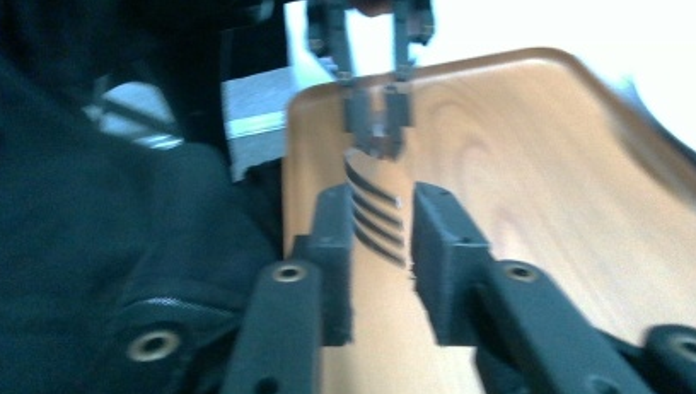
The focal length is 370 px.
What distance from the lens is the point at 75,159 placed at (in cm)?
24.9

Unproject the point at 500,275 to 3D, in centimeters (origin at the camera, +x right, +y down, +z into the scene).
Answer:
(2.9, 1.5, 7.0)

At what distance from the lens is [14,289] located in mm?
185

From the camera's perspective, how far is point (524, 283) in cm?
6.7

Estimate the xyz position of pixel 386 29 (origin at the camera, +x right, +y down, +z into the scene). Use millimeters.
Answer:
(44, -190, 418)

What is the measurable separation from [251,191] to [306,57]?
0.562ft

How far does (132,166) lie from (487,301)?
0.931 ft

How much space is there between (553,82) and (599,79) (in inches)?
1.34

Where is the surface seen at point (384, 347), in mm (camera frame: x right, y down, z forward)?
(20, 83, 204)

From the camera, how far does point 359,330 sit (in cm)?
21.3

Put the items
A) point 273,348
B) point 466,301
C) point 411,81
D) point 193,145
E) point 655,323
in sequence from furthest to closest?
point 411,81
point 193,145
point 655,323
point 466,301
point 273,348

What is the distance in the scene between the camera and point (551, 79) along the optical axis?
0.325m

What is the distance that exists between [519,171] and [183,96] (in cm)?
37.1

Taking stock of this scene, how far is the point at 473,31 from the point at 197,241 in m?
0.347

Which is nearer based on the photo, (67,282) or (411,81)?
(67,282)

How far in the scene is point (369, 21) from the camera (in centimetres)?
43.3

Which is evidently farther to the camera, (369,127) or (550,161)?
(550,161)

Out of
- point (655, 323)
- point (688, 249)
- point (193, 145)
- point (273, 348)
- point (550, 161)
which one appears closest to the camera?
point (273, 348)

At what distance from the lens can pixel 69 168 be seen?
0.242 metres

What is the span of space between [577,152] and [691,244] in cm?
8.8

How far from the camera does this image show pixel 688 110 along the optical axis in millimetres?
263

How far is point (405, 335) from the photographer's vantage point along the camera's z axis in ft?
0.677

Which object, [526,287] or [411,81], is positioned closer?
[526,287]
